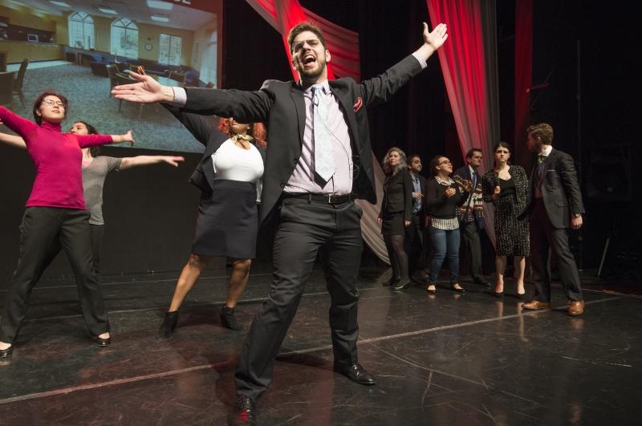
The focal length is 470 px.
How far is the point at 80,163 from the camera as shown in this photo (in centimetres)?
276

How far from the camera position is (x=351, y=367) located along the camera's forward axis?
2215 mm

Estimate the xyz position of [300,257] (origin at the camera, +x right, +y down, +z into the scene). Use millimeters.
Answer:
(-82, 179, 1881)

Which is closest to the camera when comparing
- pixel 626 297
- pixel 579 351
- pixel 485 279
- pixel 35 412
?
pixel 35 412

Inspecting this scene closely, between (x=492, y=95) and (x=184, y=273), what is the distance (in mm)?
4519

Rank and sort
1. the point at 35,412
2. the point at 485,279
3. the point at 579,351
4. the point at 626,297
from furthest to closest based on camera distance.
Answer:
the point at 485,279
the point at 626,297
the point at 579,351
the point at 35,412

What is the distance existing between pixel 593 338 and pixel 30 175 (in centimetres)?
547

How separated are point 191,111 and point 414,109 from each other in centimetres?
604

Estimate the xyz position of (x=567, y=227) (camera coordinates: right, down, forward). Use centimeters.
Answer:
(194, 11, 370)

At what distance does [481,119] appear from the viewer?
5.71 m

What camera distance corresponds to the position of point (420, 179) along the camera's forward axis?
18.3ft

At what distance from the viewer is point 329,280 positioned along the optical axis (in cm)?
210

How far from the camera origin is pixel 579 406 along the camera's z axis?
1969 millimetres

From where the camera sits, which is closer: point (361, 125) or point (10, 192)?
point (361, 125)

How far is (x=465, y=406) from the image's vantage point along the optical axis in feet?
6.40

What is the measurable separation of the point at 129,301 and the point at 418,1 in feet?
19.3

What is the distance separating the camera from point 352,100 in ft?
6.64

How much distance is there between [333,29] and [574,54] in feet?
10.7

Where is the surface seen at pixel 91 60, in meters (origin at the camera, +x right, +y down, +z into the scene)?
(-2.53, -1.68, 5.20)

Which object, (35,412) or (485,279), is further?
(485,279)

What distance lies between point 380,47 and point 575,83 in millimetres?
2806

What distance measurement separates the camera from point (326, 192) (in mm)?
1961

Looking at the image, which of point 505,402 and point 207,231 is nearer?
point 505,402
